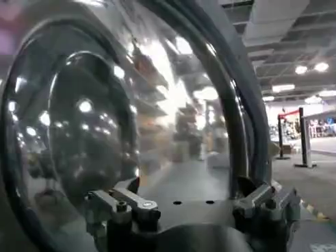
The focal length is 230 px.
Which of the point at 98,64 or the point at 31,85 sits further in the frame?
the point at 98,64

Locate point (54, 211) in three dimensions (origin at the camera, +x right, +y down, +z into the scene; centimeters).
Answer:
(-20.9, 15.9, 42.4)

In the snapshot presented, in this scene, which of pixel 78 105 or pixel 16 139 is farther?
pixel 78 105

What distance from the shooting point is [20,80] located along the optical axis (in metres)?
0.370

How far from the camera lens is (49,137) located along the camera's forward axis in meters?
0.447

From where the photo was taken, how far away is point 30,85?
15.53 inches

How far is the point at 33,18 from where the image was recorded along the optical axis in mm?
383

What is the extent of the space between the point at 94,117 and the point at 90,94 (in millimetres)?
62

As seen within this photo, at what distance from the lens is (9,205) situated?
13.50 inches

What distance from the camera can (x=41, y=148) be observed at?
42.2 cm

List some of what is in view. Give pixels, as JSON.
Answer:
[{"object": "glass dome", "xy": [71, 137]}]

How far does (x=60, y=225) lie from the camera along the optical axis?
428 millimetres

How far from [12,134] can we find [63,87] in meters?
0.166

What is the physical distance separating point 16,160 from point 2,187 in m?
0.043

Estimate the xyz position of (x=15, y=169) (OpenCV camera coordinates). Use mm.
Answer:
(-233, 67, 355)

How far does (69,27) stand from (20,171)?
30.0cm

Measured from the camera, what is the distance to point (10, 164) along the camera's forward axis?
0.347 meters
